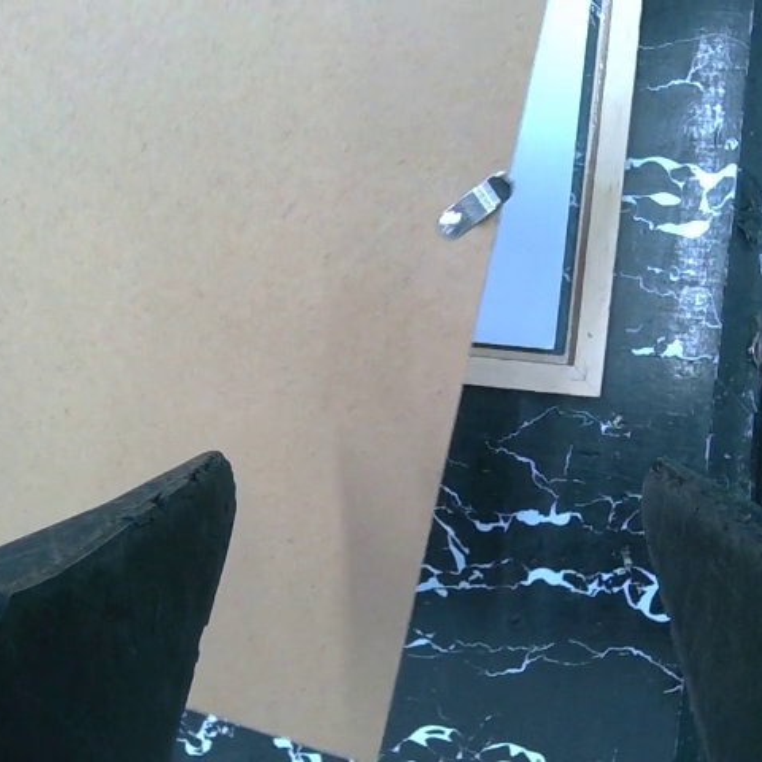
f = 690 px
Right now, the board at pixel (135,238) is 11.9 cm from the gripper tips.
